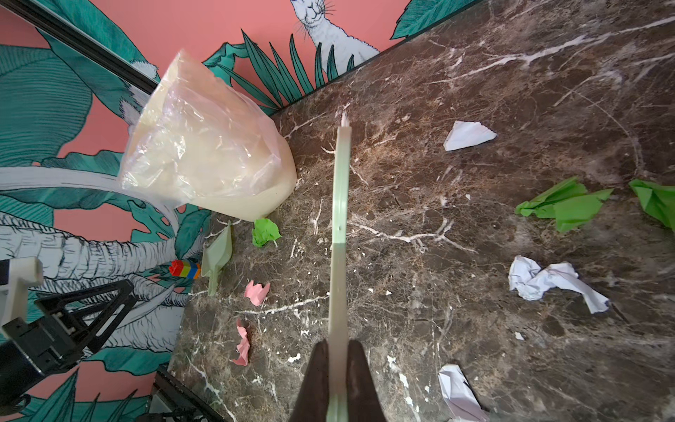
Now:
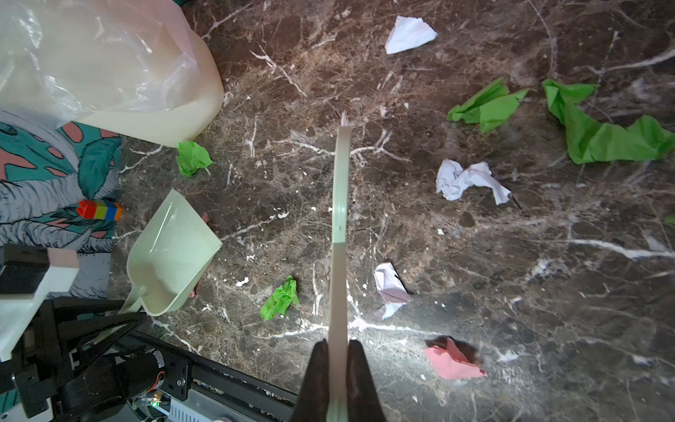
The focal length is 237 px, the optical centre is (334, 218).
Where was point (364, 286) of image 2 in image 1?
[426, 388]
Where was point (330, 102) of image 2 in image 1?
[390, 191]
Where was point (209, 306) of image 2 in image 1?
[259, 378]
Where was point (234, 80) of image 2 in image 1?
[306, 169]
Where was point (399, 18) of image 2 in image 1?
[457, 122]
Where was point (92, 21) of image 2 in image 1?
[216, 138]
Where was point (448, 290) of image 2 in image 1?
[537, 415]
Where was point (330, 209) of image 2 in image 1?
[388, 293]
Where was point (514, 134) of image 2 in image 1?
[601, 233]
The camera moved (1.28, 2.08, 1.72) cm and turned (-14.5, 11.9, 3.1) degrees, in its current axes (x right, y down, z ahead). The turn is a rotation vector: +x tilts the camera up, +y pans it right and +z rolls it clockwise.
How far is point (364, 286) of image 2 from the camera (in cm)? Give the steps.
Match in image 1: (426, 388)
Lens distortion: small, but non-square pixels can throw off triangulation
Estimated depth ≈ 31.5 cm
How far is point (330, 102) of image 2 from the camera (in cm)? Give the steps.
Match in image 1: (390, 191)
Lens distortion: small, but non-square pixels can throw off triangulation
Estimated depth ≈ 35.7 cm
